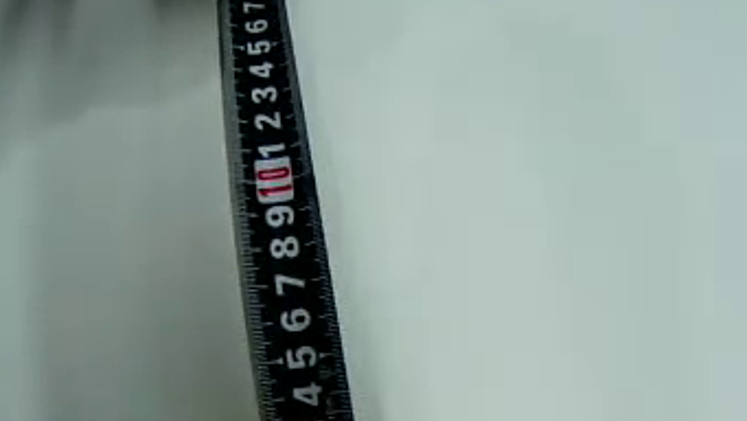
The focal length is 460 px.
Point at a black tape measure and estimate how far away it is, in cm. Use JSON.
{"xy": [288, 286], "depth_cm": 11.5}
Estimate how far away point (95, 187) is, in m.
0.145
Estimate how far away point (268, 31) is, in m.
0.132
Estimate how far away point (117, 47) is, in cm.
15.6
